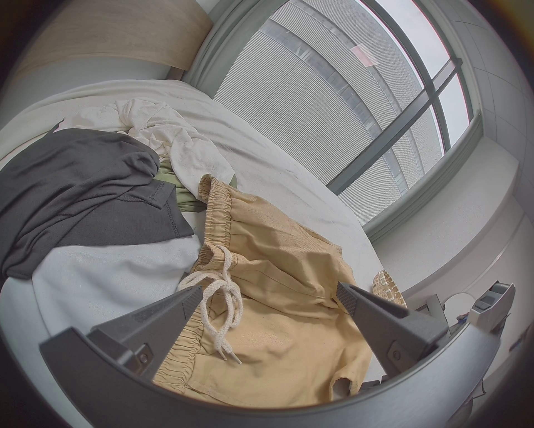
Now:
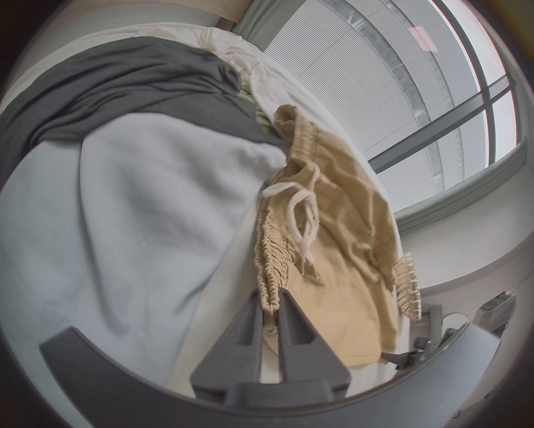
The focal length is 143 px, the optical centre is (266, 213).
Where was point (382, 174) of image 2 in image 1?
[345, 192]
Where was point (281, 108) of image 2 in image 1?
[204, 178]
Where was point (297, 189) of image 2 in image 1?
[211, 279]
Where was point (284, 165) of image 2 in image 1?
[196, 256]
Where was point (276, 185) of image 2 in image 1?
[190, 277]
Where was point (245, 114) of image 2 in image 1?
[156, 206]
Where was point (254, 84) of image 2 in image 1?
[176, 157]
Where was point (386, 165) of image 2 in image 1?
[347, 183]
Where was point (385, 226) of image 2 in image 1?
[335, 274]
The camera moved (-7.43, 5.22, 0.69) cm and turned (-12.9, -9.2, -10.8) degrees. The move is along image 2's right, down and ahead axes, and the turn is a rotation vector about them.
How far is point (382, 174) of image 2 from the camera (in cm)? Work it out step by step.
Same point in image 1: (345, 192)
Lens distortion: too large to triangulate
Depth by eye ≈ 113.0 cm
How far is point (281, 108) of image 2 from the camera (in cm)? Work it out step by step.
Same point in image 1: (204, 178)
Lens distortion: too large to triangulate
Depth by eye ≈ 20.3 cm
